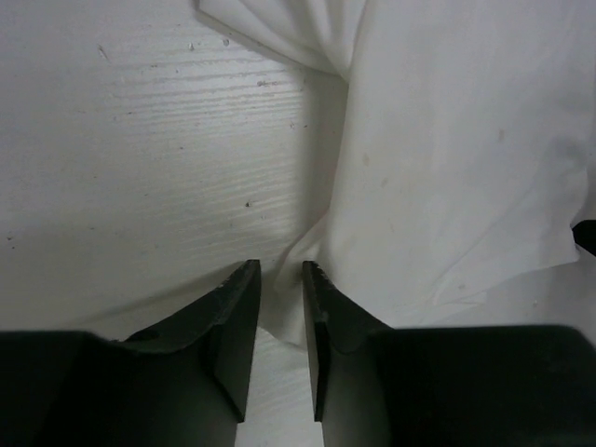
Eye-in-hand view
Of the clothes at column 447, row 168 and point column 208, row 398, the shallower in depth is point column 208, row 398.
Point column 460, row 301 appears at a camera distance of 20 cm.
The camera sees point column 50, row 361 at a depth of 3 cm.
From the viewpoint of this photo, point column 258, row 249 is 15 cm away.
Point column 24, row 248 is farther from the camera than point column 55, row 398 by 9 cm.
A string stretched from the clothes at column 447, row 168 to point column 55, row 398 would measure 19 cm.
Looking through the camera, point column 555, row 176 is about 23 cm away.
